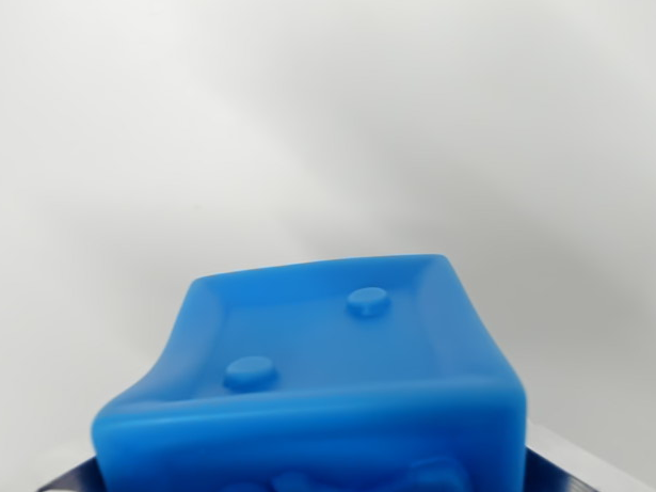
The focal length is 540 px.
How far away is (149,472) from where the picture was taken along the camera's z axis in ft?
0.248

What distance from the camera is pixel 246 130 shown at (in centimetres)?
18.2

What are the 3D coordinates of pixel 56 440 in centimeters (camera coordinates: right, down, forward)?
(-10.7, 7.7, 21.6)

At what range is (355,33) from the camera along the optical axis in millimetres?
173

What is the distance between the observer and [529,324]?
200 mm

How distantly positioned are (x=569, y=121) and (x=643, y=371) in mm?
101

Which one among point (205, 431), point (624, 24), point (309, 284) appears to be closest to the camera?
point (205, 431)

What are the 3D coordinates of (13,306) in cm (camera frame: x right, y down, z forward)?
(-11.5, 2.2, 20.0)

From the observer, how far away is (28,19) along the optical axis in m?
0.173

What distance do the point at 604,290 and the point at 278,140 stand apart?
12.9 centimetres

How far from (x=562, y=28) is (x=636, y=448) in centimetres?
16.3

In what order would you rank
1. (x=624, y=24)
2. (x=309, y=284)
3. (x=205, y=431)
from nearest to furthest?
(x=205, y=431) → (x=309, y=284) → (x=624, y=24)

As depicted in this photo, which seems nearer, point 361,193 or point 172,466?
point 172,466

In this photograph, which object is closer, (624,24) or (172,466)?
(172,466)

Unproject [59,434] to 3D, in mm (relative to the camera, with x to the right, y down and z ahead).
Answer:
(-106, 74, 215)

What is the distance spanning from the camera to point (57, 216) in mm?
191

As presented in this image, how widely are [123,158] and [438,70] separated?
0.109 meters

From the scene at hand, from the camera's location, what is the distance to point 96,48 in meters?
0.175

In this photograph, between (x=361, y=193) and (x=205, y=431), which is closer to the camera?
(x=205, y=431)

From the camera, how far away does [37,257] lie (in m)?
0.195

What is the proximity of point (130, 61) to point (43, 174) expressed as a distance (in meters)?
0.050

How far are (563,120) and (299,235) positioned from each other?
97mm

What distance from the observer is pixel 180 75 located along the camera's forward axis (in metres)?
0.177
